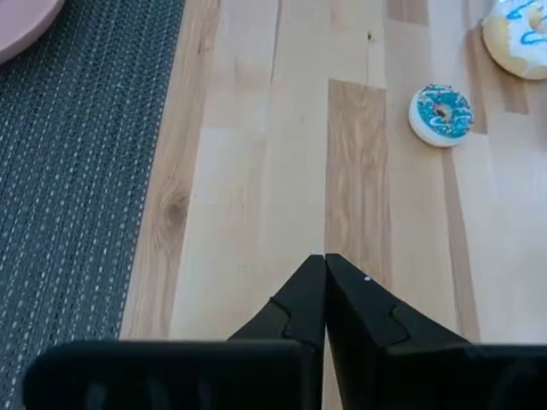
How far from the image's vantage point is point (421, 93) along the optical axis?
0.269 meters

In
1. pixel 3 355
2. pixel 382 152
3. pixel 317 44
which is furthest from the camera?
pixel 317 44

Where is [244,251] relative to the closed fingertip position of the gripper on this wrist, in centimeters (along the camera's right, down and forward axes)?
(-3.4, 0.8, 11.9)

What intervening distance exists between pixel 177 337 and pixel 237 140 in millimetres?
129

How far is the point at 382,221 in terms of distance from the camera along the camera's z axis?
24.8 cm

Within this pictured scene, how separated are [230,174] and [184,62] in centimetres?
9.2

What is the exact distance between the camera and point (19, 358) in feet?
0.631

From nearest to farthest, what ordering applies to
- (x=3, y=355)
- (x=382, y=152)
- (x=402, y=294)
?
(x=3, y=355) < (x=402, y=294) < (x=382, y=152)

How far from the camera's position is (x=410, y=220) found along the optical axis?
251 millimetres

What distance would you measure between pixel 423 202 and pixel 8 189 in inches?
10.31

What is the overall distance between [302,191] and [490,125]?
0.564 feet

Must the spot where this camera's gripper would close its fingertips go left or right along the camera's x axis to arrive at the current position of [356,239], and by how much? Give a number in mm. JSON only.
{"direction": "right", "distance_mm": 39}

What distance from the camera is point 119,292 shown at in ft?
0.687

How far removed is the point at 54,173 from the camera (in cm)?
22.6

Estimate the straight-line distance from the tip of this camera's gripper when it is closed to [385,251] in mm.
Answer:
145

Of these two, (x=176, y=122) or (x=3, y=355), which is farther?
(x=176, y=122)

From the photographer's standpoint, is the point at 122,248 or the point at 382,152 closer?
the point at 122,248

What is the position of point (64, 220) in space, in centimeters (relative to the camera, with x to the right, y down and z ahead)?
(-12.0, 0.9, 21.8)

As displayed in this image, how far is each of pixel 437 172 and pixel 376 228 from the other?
0.226ft

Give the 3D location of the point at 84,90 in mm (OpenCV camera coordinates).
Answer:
(-122, -75, 247)

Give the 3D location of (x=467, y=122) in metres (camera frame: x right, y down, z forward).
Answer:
(0.144, -0.061, 0.264)

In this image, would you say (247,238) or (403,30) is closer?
(247,238)

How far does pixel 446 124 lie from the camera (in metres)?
0.262

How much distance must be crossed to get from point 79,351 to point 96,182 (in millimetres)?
213

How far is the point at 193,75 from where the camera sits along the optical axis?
0.263 m

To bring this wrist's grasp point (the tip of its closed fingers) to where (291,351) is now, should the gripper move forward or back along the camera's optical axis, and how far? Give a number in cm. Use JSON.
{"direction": "back", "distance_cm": 7.3}

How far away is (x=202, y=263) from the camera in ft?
0.727
